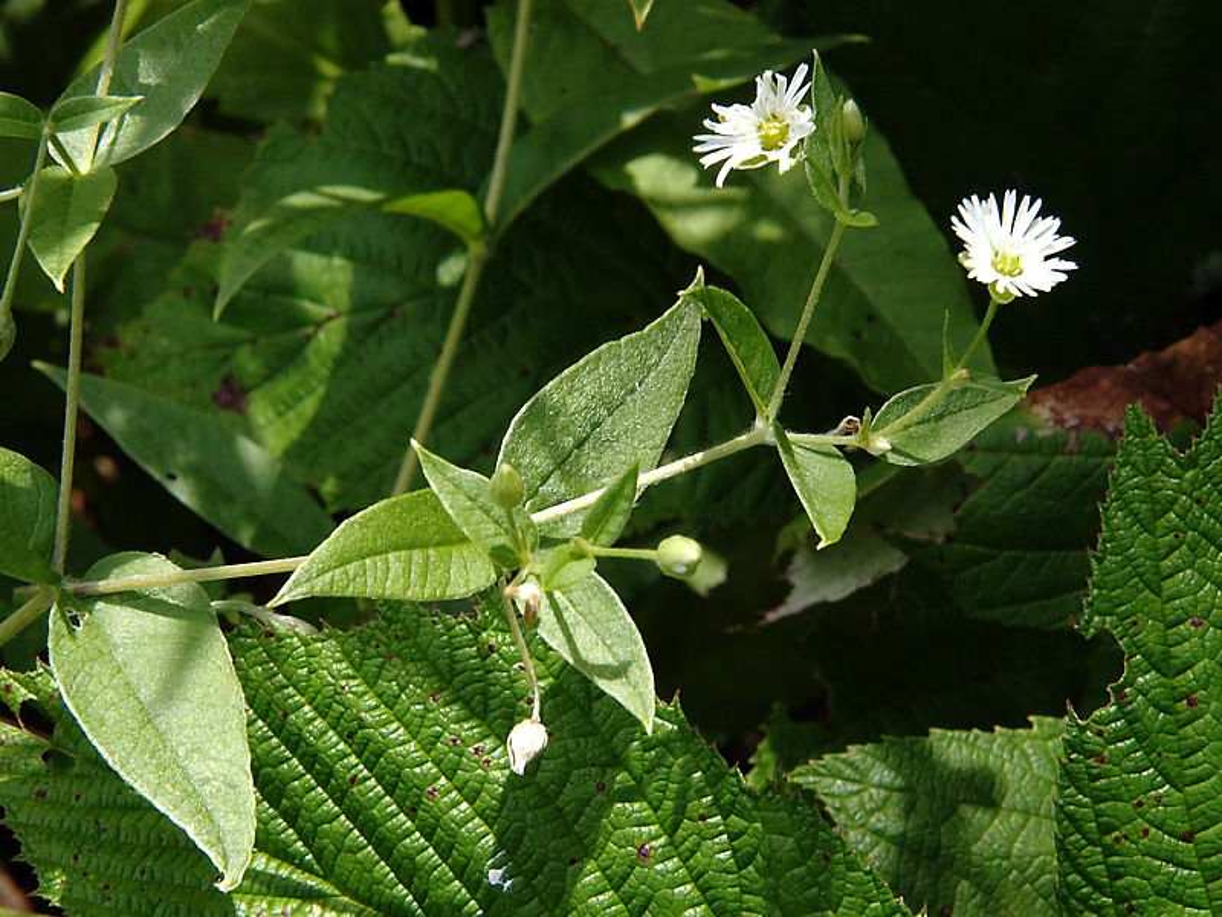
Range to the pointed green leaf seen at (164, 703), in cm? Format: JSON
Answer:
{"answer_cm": 17}
